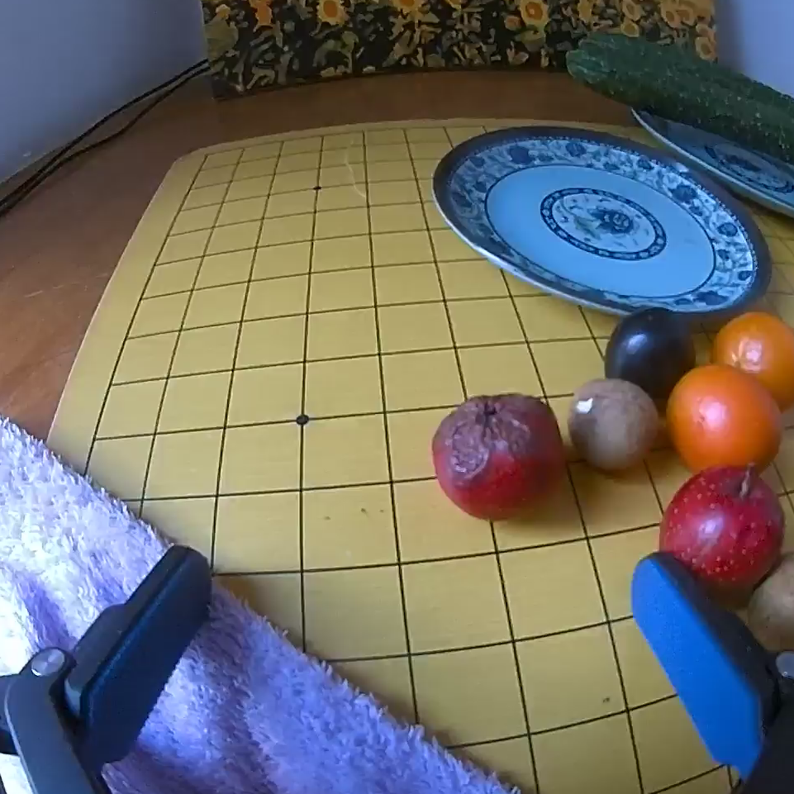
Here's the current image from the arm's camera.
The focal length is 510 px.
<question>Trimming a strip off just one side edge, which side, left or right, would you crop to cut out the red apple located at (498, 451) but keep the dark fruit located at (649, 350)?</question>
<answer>Left.</answer>
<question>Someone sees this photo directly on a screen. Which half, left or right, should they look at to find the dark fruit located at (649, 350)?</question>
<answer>Right.</answer>
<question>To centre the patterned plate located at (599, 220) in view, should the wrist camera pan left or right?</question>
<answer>Right.</answer>
